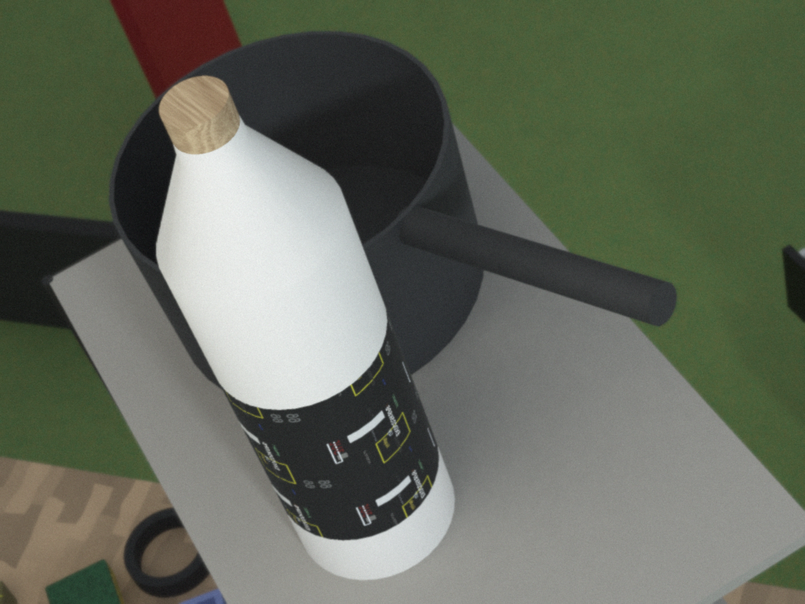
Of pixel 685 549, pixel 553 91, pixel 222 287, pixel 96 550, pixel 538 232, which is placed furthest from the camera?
pixel 553 91

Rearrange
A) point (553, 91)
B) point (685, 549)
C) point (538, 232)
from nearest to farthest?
1. point (685, 549)
2. point (538, 232)
3. point (553, 91)

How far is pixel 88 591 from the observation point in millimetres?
1822

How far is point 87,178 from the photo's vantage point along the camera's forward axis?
3483 mm

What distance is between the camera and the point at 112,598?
1.809 metres

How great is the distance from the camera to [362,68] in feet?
3.386

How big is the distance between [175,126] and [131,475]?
232.5cm

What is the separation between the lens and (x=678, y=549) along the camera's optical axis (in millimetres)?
874

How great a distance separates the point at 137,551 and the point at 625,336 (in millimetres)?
1013

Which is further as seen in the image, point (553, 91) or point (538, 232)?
point (553, 91)

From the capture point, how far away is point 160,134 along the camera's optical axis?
1.027 meters

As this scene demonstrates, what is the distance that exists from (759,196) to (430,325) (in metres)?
2.158

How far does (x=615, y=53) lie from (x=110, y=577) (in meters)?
1.864

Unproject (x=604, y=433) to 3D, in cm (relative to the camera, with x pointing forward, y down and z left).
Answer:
(93.0, 7.2, -11.0)

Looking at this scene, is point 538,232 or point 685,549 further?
point 538,232

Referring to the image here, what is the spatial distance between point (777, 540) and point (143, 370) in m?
0.397

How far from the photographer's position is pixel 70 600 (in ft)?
5.970

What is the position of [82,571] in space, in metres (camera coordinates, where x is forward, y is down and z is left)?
(1.841, 0.290, 0.345)

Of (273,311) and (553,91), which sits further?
(553,91)

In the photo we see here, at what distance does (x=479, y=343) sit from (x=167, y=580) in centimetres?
91.5

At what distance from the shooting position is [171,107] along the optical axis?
70.4 cm

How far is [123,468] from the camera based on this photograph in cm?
297.4

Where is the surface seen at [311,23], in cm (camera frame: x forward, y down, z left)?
(363.3, -59.3, 19.3)
